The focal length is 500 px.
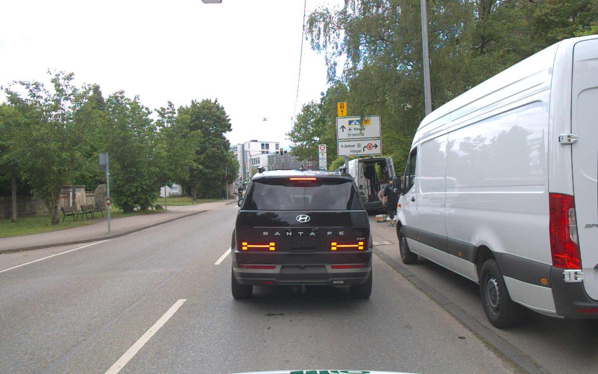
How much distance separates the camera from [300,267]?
19.7 feet

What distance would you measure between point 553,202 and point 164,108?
33.3m

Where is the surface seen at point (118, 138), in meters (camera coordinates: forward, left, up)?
(31.48, 11.59, 2.69)

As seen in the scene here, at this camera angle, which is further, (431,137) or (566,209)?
(431,137)

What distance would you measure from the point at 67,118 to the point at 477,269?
22244 mm

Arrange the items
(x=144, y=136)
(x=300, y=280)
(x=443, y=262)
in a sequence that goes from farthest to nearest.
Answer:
(x=144, y=136) > (x=443, y=262) > (x=300, y=280)

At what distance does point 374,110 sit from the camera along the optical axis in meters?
25.1

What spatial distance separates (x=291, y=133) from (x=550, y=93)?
58804 millimetres

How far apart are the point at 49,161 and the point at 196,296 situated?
17166 mm

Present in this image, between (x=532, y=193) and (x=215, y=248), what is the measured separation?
9.32 meters

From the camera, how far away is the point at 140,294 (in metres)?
7.12

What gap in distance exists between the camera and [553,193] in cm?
414

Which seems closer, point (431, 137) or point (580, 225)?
point (580, 225)

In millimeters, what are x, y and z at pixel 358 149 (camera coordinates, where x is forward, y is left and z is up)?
(22935, -2489, 1510)

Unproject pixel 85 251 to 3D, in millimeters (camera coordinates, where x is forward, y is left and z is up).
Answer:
(13942, 6056, -1786)

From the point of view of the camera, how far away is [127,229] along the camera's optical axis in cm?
2134

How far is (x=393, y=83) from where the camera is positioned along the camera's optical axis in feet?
65.9

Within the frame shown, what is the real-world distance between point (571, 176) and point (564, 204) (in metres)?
0.23

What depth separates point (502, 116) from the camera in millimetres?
5210

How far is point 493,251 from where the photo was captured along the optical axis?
582 cm

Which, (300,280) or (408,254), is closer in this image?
(300,280)

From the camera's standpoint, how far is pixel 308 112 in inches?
2470

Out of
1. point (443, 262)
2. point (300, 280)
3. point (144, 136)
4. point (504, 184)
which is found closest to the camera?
point (504, 184)
